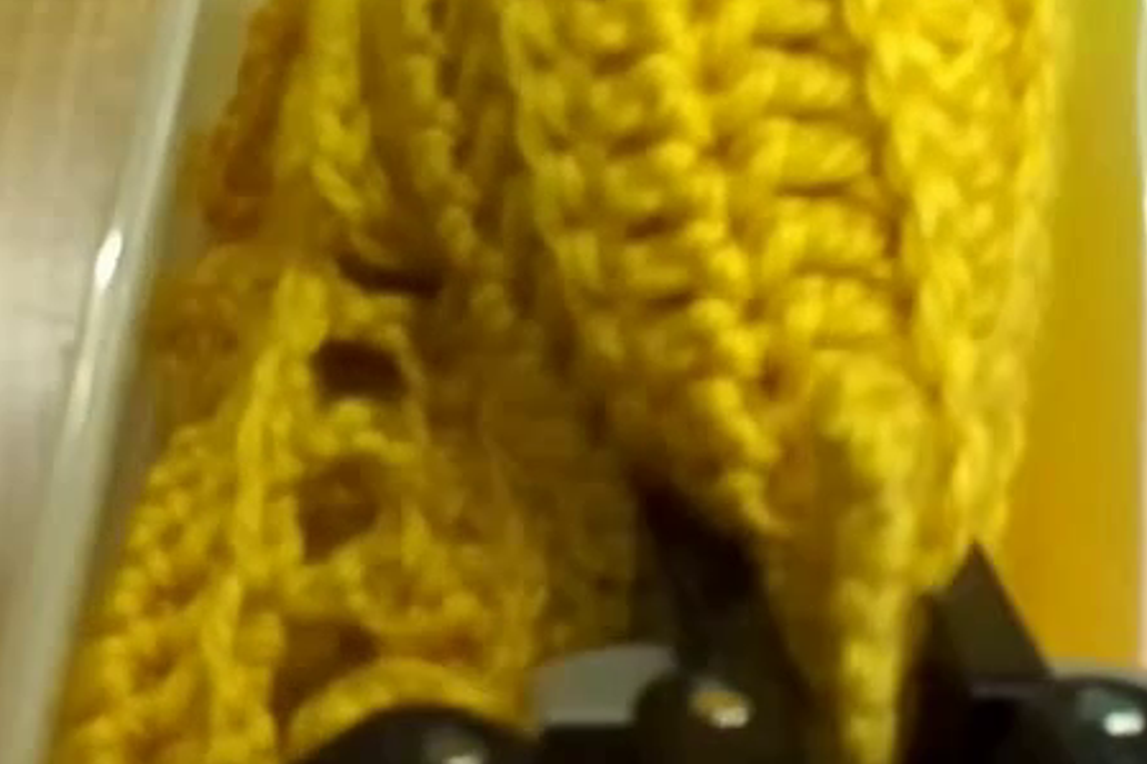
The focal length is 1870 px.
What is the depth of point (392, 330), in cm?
16.6
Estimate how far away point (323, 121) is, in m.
0.17
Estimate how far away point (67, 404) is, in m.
0.23
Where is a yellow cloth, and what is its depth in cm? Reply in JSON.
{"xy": [624, 152], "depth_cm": 15.2}
